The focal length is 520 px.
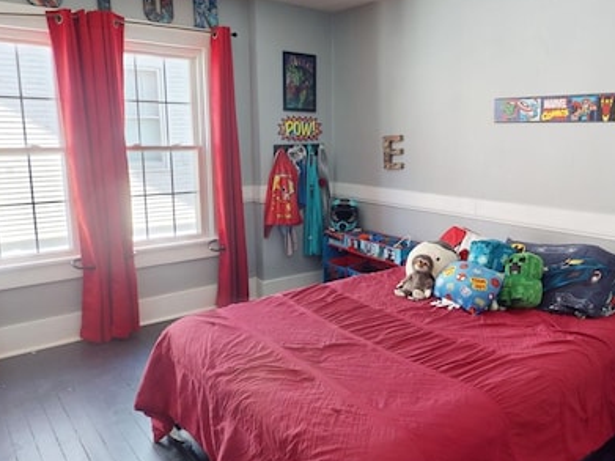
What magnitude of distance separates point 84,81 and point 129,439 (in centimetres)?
216

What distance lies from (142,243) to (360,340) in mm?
2290

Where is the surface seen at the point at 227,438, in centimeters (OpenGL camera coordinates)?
(-26, -69, -177)

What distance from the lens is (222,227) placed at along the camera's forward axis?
403 centimetres

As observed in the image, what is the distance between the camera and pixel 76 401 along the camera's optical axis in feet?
9.28

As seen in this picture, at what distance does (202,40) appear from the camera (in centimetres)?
383

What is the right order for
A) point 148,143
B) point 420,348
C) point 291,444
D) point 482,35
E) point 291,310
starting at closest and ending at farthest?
point 291,444 < point 420,348 < point 291,310 < point 482,35 < point 148,143

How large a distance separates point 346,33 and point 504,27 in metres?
1.52

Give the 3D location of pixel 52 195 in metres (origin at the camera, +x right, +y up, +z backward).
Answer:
(-1.64, 0.23, -3.55)

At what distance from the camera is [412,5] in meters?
3.54

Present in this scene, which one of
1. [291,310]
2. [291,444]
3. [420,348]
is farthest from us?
[291,310]

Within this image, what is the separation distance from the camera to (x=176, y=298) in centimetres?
402

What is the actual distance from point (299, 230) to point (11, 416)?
2371 mm

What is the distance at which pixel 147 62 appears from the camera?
3778 millimetres

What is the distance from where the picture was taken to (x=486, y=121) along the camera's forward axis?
314cm

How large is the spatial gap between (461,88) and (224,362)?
2.31 m

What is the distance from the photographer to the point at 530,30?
282 cm

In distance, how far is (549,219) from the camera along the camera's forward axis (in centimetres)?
285

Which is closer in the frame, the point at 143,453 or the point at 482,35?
the point at 143,453

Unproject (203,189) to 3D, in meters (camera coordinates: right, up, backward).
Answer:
(-0.79, 0.32, -4.08)

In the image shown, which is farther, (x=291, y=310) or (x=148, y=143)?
(x=148, y=143)

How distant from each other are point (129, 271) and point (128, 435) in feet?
4.50

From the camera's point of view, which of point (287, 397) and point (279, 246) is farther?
point (279, 246)
